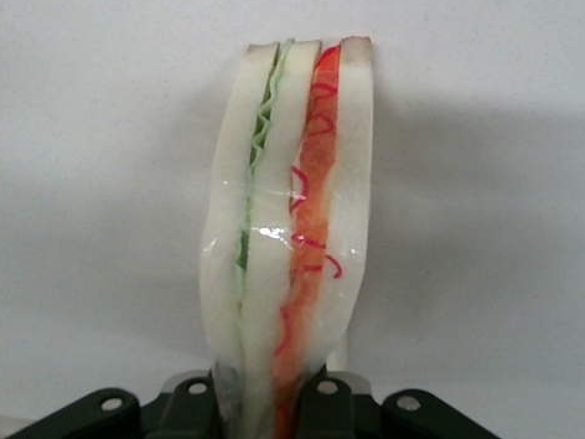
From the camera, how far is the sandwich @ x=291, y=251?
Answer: Roughly 12.3 cm.
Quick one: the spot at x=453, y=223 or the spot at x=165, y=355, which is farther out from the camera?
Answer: The spot at x=165, y=355.
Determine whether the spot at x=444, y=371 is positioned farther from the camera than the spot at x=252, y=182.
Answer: Yes.
